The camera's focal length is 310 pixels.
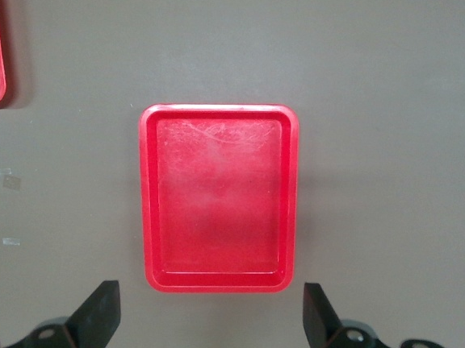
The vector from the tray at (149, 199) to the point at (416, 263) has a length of 51 centimetres.
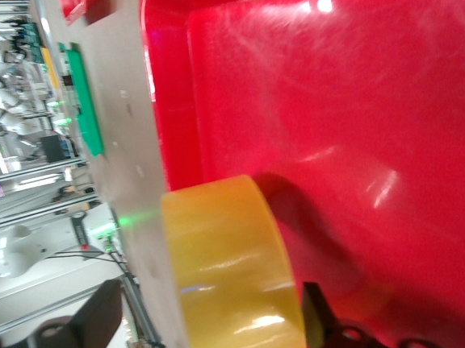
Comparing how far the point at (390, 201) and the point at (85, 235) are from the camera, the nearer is the point at (390, 201).
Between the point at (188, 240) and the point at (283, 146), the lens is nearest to the point at (188, 240).
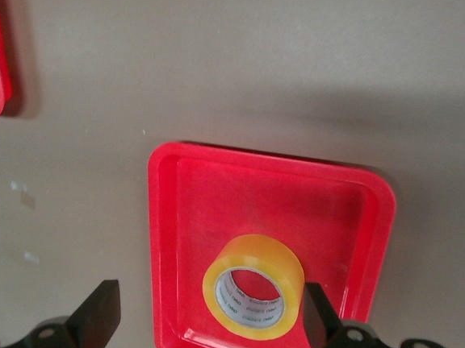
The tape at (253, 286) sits 40 centimetres from the camera.
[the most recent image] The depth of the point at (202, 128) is 36 centimetres.
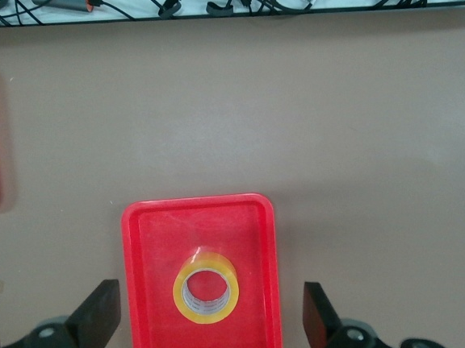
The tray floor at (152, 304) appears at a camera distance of 57 centimetres.
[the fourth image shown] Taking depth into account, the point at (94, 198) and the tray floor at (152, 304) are 22 centimetres apart.
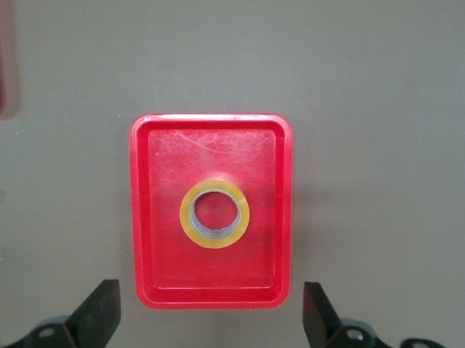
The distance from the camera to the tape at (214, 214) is 55 centimetres.
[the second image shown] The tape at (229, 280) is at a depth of 13 centimetres.
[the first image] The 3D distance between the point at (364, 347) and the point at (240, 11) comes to 53 centimetres.
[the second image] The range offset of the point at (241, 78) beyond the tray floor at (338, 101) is 6 centimetres.
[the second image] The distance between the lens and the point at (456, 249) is 10 centimetres.
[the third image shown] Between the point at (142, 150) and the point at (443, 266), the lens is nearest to the point at (443, 266).
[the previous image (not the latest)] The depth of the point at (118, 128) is 56 centimetres.
